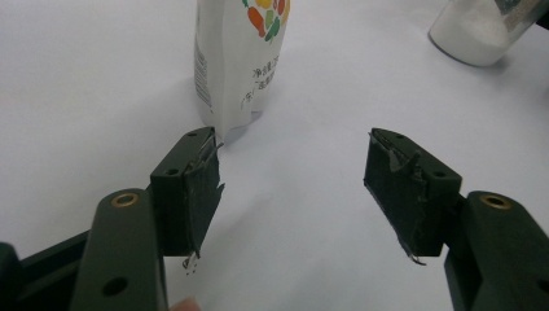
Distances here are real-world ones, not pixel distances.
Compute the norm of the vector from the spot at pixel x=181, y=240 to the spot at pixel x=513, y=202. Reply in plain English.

Roughly 8.8 centimeters.

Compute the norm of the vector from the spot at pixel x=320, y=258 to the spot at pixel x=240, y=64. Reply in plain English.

Roughly 10.1 centimeters.

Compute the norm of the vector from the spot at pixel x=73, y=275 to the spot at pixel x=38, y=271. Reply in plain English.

Roughly 0.7 centimeters.

